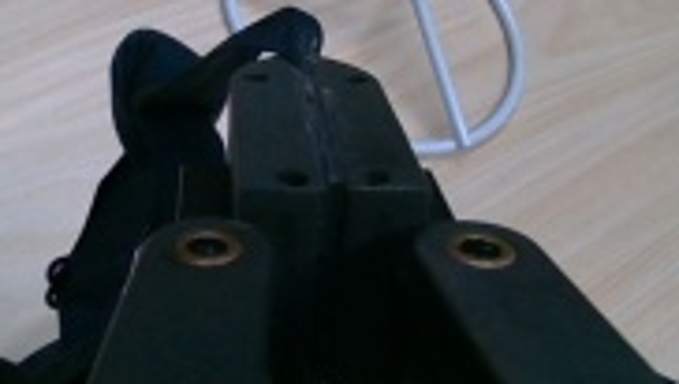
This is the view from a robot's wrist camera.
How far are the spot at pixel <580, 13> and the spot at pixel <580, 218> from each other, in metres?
The real-world distance between the spot at pixel <580, 13> and the spot at pixel <580, 218> is approximately 0.118 m.

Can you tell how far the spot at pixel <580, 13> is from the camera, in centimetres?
In this image, the depth of the spot at pixel <580, 13> is roughly 40.1 cm.

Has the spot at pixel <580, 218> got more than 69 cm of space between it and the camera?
No

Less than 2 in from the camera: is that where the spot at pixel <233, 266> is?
No

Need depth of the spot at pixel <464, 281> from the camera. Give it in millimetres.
The camera sees the spot at pixel <464, 281> at a depth of 75 mm.

